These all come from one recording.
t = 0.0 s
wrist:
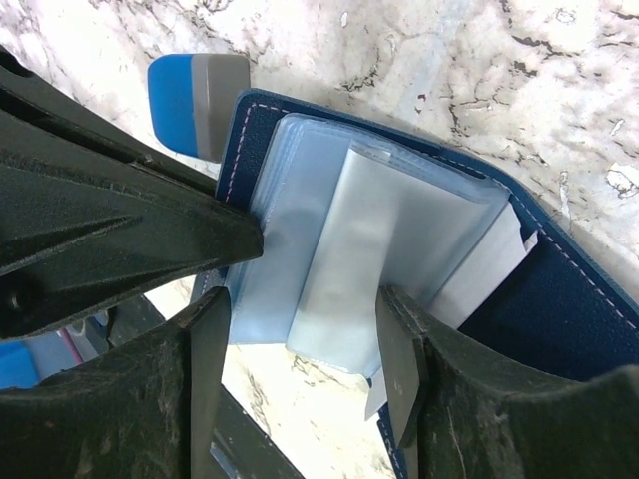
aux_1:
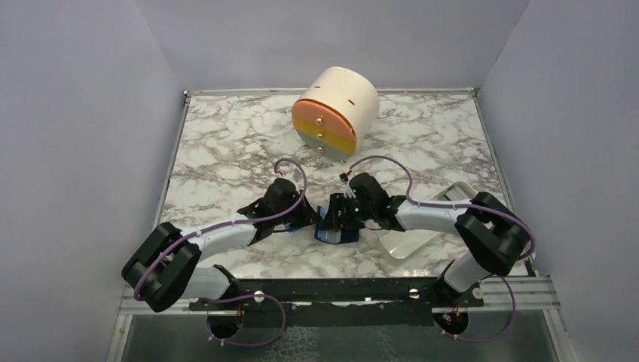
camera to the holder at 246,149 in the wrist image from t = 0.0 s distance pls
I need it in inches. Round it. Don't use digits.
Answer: five inches
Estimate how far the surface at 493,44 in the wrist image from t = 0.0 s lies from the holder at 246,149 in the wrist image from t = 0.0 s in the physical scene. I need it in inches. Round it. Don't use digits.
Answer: three inches
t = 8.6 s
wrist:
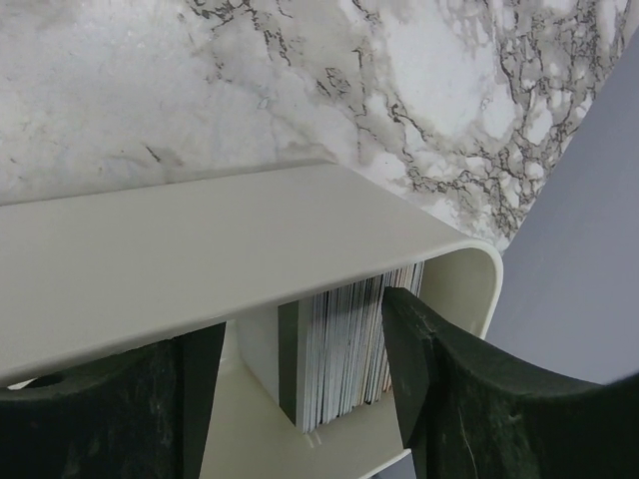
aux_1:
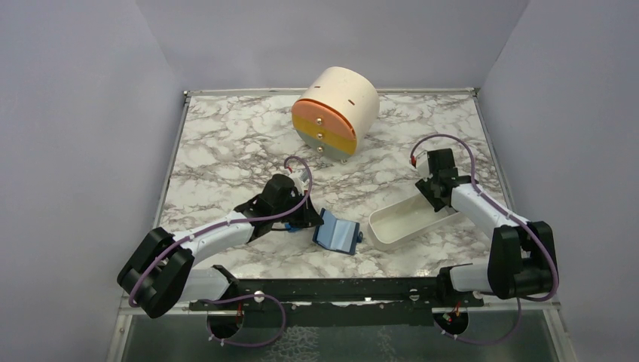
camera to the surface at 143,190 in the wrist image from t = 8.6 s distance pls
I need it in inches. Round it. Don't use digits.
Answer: six inches
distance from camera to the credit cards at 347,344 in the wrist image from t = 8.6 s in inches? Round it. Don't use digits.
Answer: six inches
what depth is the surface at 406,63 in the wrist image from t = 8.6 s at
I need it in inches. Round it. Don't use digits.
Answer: seven inches
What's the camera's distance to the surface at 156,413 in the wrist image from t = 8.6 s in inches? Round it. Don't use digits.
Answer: three inches
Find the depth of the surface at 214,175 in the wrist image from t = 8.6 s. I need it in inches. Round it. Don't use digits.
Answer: six inches
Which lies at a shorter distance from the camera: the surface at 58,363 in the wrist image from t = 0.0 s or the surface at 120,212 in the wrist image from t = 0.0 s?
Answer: the surface at 120,212 in the wrist image from t = 0.0 s
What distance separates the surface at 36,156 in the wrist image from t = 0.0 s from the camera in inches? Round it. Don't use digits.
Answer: four inches
